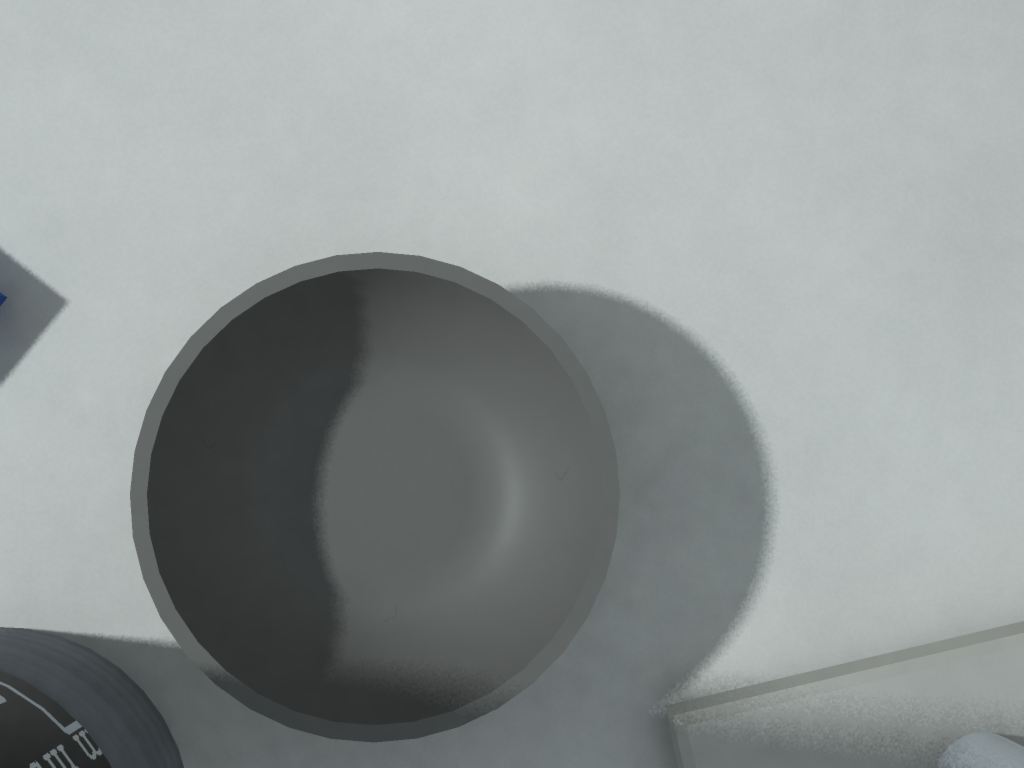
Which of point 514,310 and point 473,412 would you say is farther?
point 473,412

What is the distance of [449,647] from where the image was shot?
25.5cm

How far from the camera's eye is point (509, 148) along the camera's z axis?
273 millimetres

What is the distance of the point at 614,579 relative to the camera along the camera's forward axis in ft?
0.878

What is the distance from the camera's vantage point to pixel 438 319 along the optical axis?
25.5 centimetres

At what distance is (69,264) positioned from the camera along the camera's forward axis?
0.269 metres

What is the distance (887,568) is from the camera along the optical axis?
26.9 centimetres

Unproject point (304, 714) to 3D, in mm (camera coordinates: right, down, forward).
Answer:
(-37, 58, 236)

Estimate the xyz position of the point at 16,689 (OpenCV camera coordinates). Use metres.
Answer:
(-0.081, 0.050, 0.218)

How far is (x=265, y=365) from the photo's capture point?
25.6 cm

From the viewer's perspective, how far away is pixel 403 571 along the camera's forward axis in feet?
0.861

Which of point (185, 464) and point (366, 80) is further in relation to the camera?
point (366, 80)

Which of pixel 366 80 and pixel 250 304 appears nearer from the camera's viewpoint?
pixel 250 304

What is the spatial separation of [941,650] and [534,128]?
13.0 centimetres

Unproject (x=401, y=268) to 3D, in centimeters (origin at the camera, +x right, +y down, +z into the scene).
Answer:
(-2.0, -2.1, 24.2)

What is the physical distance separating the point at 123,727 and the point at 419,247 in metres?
0.107

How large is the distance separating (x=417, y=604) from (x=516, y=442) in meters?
0.037

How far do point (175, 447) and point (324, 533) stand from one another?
3.5cm

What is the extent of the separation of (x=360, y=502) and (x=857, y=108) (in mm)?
129

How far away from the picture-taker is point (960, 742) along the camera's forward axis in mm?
250

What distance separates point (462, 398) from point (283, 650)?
59 mm
